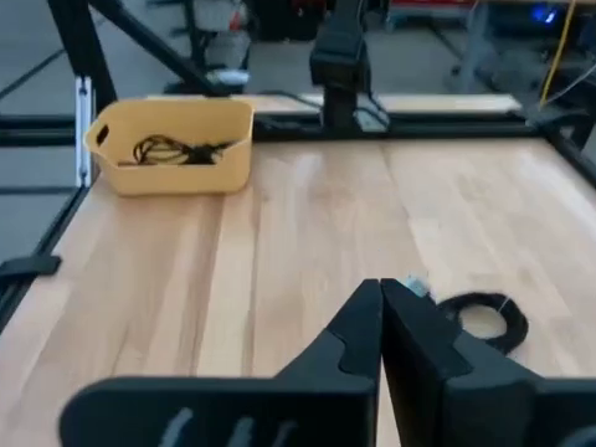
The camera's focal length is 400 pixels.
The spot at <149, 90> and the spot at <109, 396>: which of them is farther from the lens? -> the spot at <149, 90>
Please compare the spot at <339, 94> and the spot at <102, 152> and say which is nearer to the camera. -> the spot at <102, 152>
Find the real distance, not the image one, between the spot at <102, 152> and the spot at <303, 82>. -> 240.0 centimeters
